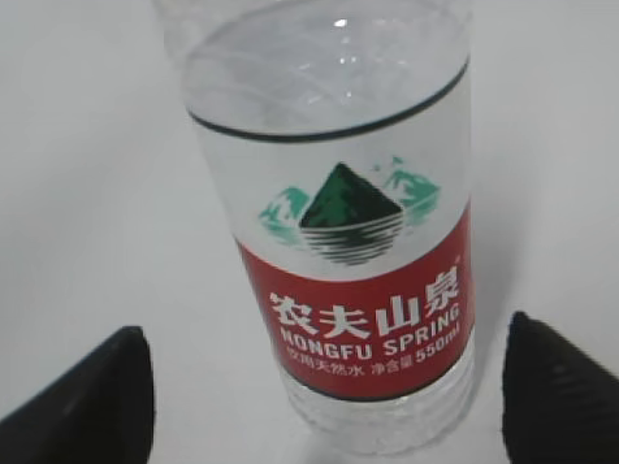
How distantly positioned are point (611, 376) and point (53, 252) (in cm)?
28.8

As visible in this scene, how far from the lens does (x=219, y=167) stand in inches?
6.12

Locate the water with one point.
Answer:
[332,82]

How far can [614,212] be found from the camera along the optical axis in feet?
0.941

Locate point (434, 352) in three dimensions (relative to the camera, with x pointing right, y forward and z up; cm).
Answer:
(3.7, 18.9, -3.6)

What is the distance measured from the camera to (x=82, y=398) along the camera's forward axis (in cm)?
9.3

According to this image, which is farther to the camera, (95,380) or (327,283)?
(327,283)

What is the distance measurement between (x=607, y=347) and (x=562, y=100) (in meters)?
0.174

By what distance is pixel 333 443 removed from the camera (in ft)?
0.722

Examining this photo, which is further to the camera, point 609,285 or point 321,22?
point 609,285

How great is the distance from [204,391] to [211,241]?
3.43 inches

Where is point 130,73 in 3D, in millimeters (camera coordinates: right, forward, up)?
(-127, 460, 113)

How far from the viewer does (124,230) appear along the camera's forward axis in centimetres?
33.0

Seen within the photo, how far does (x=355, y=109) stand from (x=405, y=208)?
0.029m

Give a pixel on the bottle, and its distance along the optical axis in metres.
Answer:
(345, 198), 0.149 metres

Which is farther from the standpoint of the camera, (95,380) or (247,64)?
(247,64)

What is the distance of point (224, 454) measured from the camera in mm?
229

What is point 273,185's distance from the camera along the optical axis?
0.150m

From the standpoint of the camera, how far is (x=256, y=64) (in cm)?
13.6
